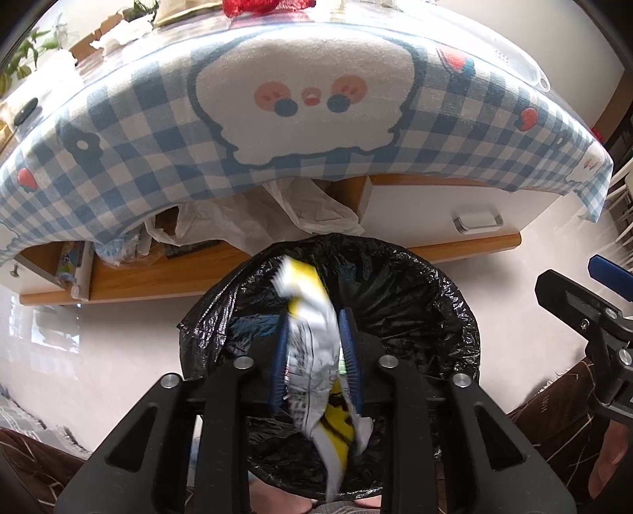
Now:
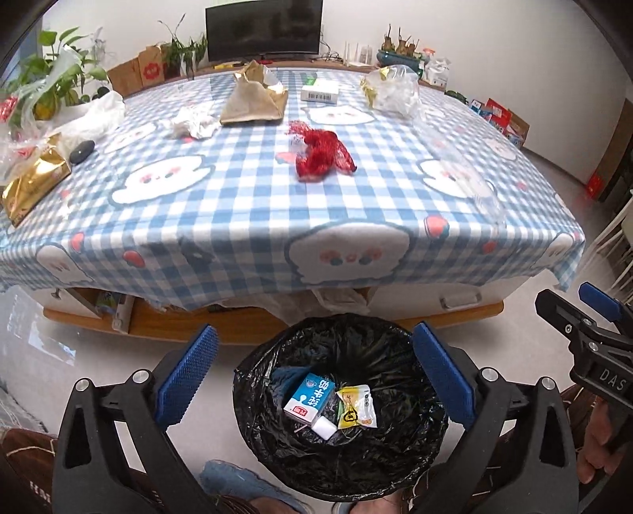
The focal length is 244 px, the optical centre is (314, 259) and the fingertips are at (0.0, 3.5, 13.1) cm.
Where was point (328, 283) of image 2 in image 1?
[283, 163]
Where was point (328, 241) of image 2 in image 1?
[262, 60]
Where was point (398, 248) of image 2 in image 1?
[395, 79]
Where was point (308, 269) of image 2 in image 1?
[240, 131]
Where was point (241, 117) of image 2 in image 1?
[178, 13]
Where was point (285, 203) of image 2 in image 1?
[197, 37]
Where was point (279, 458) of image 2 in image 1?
[253, 446]
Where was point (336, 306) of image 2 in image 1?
[316, 225]
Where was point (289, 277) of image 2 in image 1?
[214, 154]
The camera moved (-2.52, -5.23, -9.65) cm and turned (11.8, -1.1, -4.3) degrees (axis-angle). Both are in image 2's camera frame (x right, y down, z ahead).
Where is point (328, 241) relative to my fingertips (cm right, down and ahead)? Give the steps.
Match in image 1: (262, 60)
Lens distortion: too large to triangulate
Estimated depth ≈ 18.4 cm
Right of the camera = (x − centre x) × depth / focal length = (328 − 314) × 18.4 / 244 = 1.1 cm
Down from the camera = (y − centre y) × depth / focal length = (241 − 259) × 18.4 / 244 = -1.4 cm
Offset = (right, down, depth) − fingertips = (1.1, -1.4, 18.4) − (0.0, 3.5, 13.1) = (1.1, -4.9, 5.3) cm
Between the fingers? no
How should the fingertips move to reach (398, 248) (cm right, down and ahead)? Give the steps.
Match in image 1: (395, 79)
Lens distortion: too large to triangulate
Estimated depth ≈ 19.5 cm
Right of the camera ≈ 7.1 cm
Down from the camera ≈ -0.9 cm
Offset = (right, down, depth) − fingertips = (7.1, -0.9, 19.5) − (0.0, 3.5, 13.1) = (7.1, -4.4, 6.4) cm
Between the fingers? no
